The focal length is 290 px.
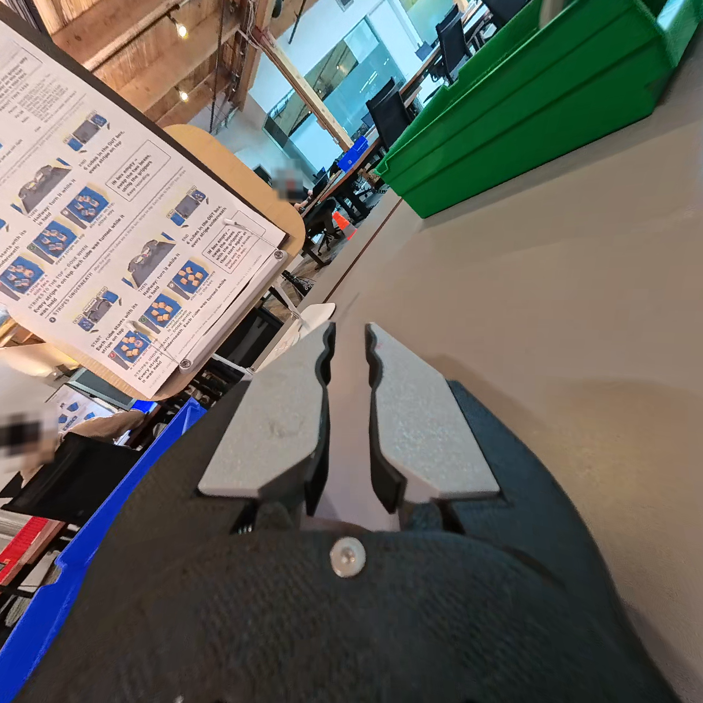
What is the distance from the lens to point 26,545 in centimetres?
200.1

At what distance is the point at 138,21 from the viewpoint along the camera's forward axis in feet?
10.235

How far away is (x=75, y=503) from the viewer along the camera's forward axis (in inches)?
64.78

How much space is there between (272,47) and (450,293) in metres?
6.680

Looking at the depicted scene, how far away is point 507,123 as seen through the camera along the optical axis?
0.285 meters

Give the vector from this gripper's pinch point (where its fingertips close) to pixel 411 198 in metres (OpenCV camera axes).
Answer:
(0.089, -0.210, 0.280)

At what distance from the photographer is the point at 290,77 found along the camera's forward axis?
498.1 centimetres

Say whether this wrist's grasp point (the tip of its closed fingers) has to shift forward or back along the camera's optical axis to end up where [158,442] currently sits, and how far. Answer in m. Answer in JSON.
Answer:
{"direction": "forward", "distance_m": 0.174}

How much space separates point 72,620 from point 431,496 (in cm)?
6.4

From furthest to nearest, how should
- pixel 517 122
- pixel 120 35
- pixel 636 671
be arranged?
pixel 120 35 > pixel 517 122 > pixel 636 671

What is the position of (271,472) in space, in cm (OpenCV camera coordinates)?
(-1.8, 2.8, 6.7)

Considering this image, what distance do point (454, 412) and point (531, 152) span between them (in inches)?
13.45

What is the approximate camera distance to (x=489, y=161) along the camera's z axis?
327 millimetres

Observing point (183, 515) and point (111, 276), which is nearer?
point (183, 515)

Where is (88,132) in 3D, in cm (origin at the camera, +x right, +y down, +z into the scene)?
(-33.7, -28.1, 37.8)

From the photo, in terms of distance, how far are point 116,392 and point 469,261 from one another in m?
1.958

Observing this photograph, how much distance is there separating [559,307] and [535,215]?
0.124m

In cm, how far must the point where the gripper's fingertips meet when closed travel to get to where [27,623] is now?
38.0

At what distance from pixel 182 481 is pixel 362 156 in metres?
3.117

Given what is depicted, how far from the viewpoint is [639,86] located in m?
0.220

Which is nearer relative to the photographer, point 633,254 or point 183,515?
point 183,515

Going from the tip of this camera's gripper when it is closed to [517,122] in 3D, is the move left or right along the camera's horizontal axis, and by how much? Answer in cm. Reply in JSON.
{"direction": "right", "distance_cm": 15.8}

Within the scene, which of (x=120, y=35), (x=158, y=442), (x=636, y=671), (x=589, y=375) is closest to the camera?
(x=636, y=671)

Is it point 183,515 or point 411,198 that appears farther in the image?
point 411,198

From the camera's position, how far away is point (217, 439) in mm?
75

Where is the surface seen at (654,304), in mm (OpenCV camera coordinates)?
(150, -23, 146)

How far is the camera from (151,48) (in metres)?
3.902
